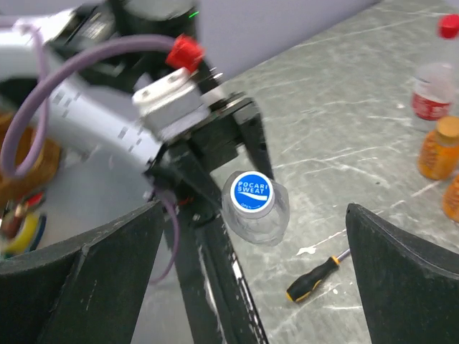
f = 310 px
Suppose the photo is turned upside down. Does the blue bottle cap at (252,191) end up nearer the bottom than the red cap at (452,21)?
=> No
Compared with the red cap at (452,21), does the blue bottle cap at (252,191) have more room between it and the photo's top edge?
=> Yes
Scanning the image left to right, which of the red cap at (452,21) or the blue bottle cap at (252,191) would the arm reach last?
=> The red cap
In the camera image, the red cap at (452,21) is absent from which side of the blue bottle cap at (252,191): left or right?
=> Left
